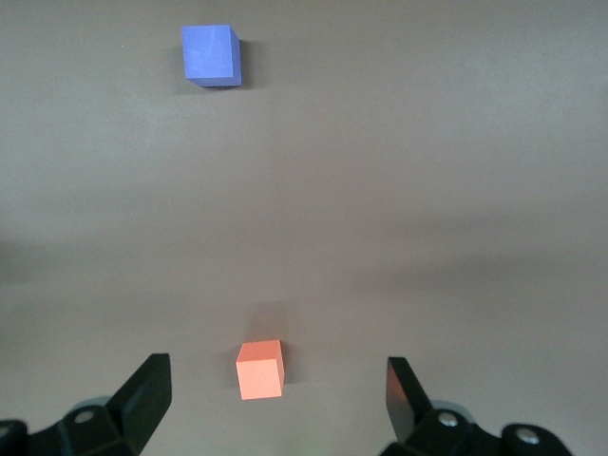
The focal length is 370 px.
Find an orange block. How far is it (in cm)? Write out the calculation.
Location: (259, 369)
Edges: (257, 341), (263, 398)
Apparent size = √((263 - 257)² + (398 - 341)²) = 57 px
True size ≈ 8.5 cm
Depth = focal length · true size / apparent size = 370 · 8.5 / 57 = 55.2 cm
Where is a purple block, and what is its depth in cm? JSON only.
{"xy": [210, 54], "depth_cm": 44.9}
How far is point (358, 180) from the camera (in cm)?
53.8
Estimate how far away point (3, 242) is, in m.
0.556
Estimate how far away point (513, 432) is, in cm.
9.8
